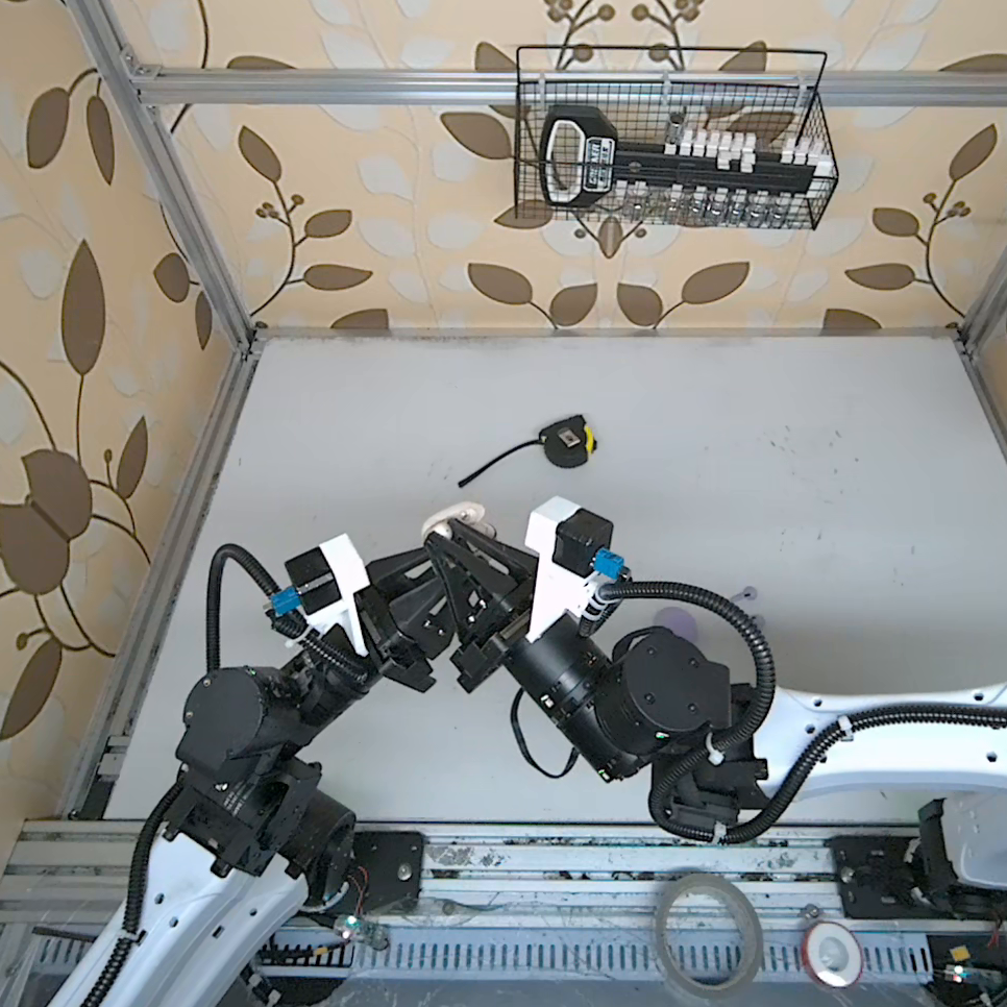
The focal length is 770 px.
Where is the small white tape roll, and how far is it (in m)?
(829, 951), 0.707 m
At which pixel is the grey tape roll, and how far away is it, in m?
(756, 946), 0.678 m
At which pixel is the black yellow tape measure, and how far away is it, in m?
(569, 441), 1.051 m
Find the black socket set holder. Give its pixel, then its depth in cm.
(703, 176), 84.4 cm
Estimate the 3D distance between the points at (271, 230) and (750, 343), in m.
0.74
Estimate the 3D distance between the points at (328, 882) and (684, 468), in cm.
63.8
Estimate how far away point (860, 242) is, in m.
1.12
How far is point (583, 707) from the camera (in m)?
0.49
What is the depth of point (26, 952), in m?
0.71
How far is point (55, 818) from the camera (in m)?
0.83
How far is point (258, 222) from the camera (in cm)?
110.7
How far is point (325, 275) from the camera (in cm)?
118.8
